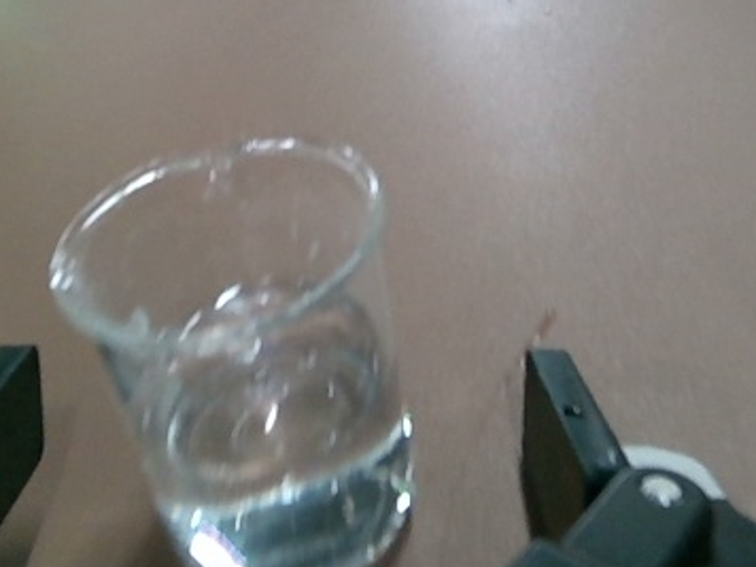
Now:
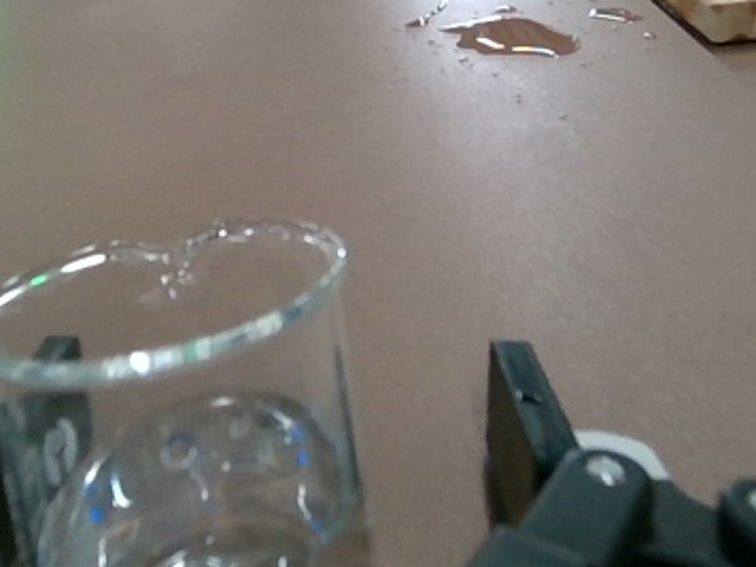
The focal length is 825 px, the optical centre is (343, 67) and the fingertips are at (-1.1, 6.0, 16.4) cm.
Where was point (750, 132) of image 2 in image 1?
[711, 23]
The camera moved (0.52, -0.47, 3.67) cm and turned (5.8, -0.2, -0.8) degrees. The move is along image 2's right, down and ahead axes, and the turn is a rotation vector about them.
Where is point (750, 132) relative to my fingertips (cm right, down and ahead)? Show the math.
Same point in image 1: (711, 23)
Lens distortion: small
Without the rotation = (711, 23) rotated by (-5.8, 0.2, 0.8) degrees = (714, 112)
Shift in x = 714 − 750 = -36 px
Pixels from centre = 714 − 343 = 371 px
Depth = (focal length × move right − pixels from centre × move ahead) ÷ shift = (825 × 0.52 − 371 × 3.67) ÷ (-36) = (429 − 1361.57) ÷ (-36) = -932.57 ÷ (-36) = 25.9 cm
Right of the camera = (x − centre x) × depth ÷ focal length = (750 − 343) × 25.9 ÷ 825 = 12.8 cm
Down from the camera = (y − centre y) × depth ÷ focal length = (132 − 67) × 25.9 ÷ 825 = 2.0 cm
From the fingertips = (right, down, depth) − fingertips = (12.8, 2.0, 25.9) − (-1.1, 6.0, 16.4) = (13.9, -4.0, 9.5) cm
Would the fingertips close on that exact spot? no
